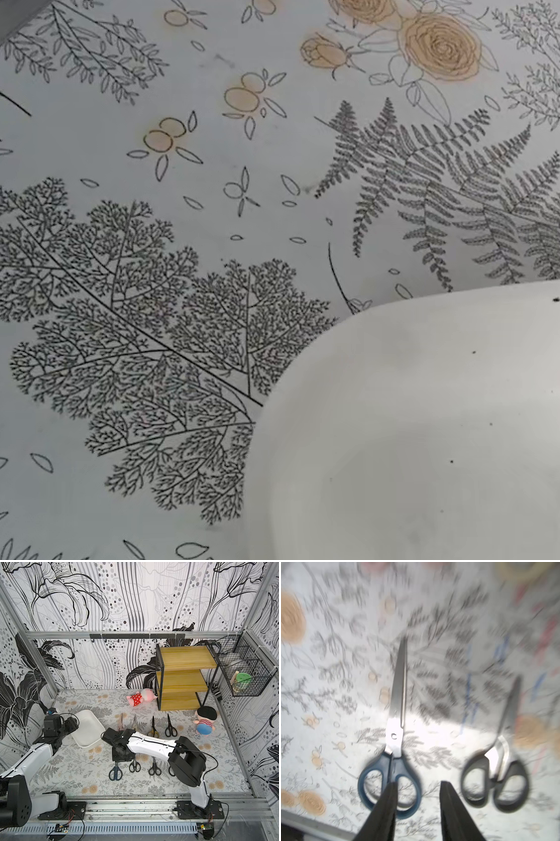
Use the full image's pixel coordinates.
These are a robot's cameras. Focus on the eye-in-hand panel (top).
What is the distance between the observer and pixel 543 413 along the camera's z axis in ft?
0.77

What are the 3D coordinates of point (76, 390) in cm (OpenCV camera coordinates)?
(-5.7, 3.3, 24.2)

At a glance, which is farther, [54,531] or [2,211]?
[2,211]

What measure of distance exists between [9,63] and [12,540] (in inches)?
6.25

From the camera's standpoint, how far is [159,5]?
0.32 meters

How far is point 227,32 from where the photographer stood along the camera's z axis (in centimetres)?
31.3

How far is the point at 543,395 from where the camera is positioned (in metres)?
0.24

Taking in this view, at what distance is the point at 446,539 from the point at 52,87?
0.678 feet

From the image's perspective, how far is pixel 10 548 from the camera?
22.1cm

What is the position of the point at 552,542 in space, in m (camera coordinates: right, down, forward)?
(0.093, 0.087, 0.216)

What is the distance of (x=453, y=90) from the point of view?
313 mm

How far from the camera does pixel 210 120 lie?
29.3cm

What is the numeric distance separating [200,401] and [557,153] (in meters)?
0.19

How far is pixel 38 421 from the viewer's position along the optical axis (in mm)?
238

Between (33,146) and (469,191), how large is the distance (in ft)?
0.51

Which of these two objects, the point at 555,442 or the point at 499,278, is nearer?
the point at 555,442
